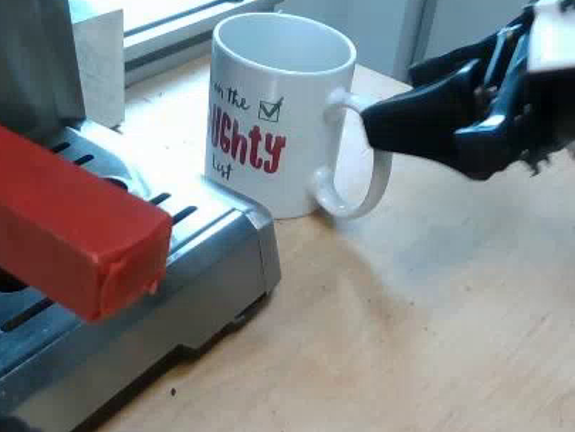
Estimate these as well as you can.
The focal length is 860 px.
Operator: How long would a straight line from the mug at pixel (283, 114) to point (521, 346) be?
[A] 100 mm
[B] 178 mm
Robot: B
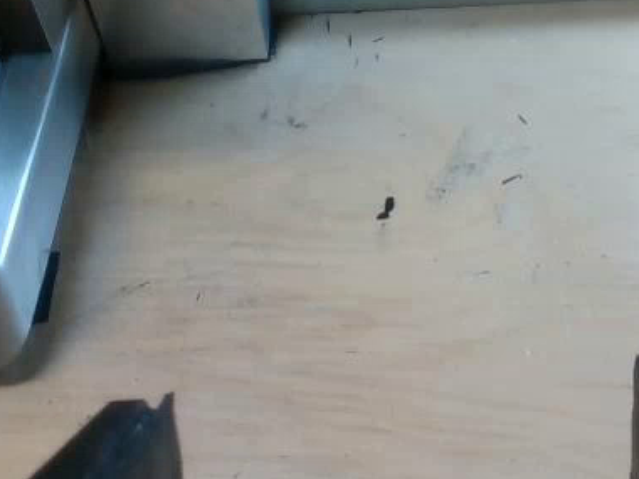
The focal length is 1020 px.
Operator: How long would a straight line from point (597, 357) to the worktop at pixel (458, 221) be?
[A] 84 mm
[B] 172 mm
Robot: A
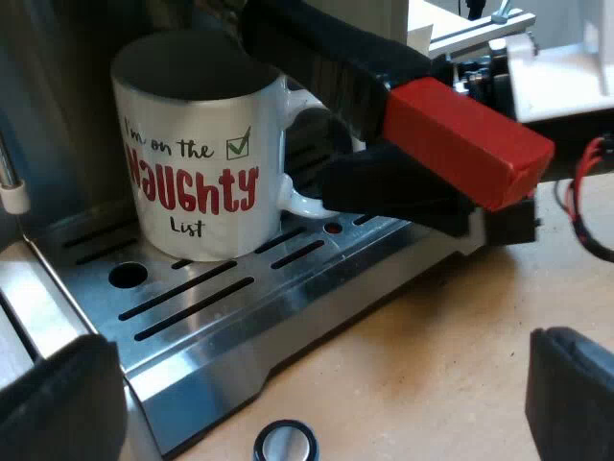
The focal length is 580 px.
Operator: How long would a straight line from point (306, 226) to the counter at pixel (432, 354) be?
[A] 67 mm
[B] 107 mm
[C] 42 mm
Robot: B
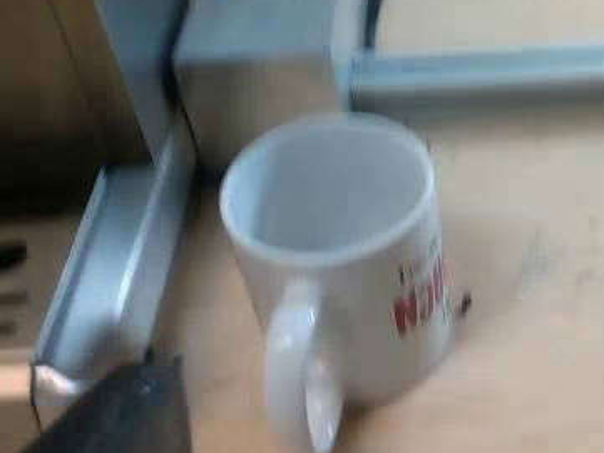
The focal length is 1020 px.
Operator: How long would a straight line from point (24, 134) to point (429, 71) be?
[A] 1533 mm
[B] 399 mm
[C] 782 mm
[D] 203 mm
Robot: D
